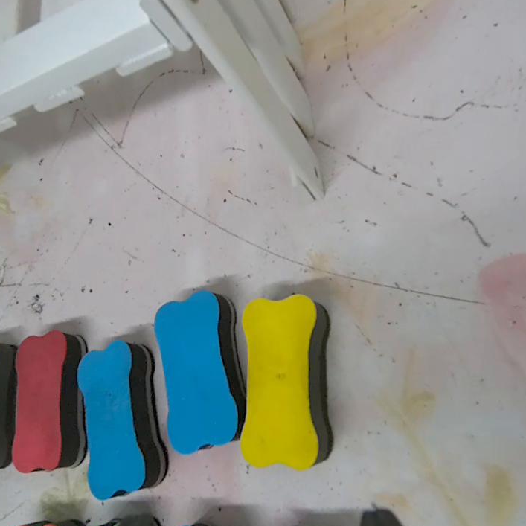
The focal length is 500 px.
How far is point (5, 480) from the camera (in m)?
0.307
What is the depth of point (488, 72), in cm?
24.2
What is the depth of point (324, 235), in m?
0.257
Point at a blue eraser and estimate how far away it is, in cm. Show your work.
Location: (195, 326)
Edges: (164, 376), (237, 367)
Size in the image = sqrt((237 - 164)**2 + (376 - 367)**2) = 74 px
True size ~ 3.9 cm
Depth = focal length * true size / size in the image = 500 * 3.9 / 74 = 26.4 cm
